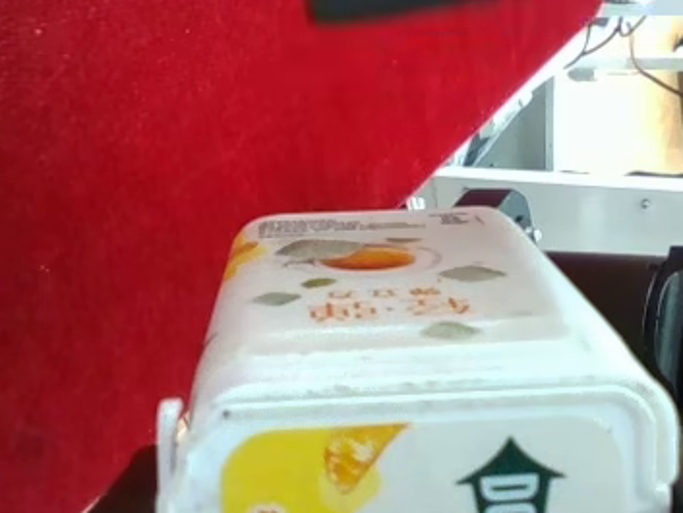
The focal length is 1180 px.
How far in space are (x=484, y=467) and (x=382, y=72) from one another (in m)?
0.498

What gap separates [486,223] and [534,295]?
0.035m

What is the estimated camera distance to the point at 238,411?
97mm

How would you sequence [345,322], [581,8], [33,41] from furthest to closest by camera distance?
[581,8]
[33,41]
[345,322]

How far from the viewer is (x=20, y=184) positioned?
1.320 ft

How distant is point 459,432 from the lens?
9.9 centimetres

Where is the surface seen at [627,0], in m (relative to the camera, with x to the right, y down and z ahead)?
(0.290, -0.259, 1.188)

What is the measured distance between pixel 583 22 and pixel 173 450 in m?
0.734

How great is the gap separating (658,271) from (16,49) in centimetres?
29.2

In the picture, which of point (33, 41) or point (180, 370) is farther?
point (180, 370)

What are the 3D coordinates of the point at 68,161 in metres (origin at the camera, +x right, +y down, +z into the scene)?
(-0.096, -0.033, 0.419)

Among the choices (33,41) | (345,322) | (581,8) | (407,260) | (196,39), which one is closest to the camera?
(345,322)

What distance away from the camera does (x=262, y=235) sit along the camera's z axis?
0.500 feet

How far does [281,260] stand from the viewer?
0.458 feet

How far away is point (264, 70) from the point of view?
1.662ft

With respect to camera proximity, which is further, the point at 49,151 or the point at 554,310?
the point at 49,151

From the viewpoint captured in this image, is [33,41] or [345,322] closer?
[345,322]

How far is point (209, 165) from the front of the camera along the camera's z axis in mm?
482

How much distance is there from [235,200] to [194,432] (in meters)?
0.402

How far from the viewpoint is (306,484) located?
0.323 feet

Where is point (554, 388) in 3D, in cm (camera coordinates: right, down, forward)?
(1.8, 1.1, 9.9)

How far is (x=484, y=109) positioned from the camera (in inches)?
26.88
